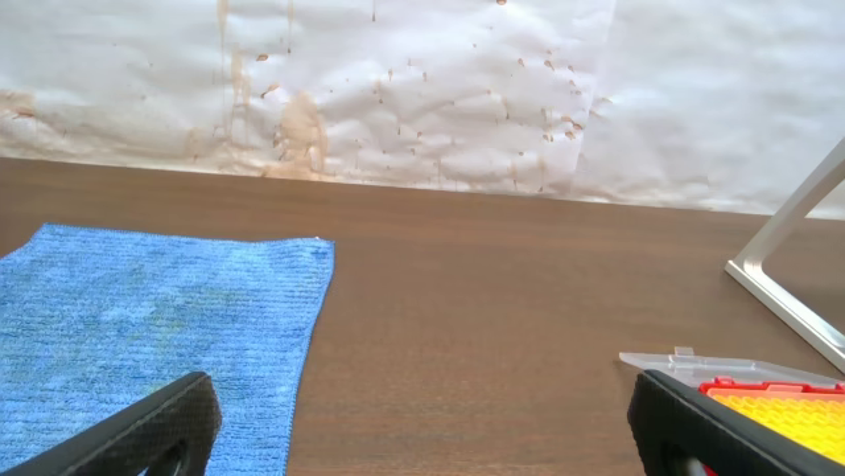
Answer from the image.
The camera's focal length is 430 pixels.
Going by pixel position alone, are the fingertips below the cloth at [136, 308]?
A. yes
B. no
A.
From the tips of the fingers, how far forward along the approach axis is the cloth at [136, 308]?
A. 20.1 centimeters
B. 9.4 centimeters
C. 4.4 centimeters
A.
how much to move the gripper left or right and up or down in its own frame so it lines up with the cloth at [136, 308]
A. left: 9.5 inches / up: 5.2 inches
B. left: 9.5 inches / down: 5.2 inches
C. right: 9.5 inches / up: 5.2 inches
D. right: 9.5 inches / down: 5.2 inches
B.
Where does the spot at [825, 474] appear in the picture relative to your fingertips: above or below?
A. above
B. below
B.
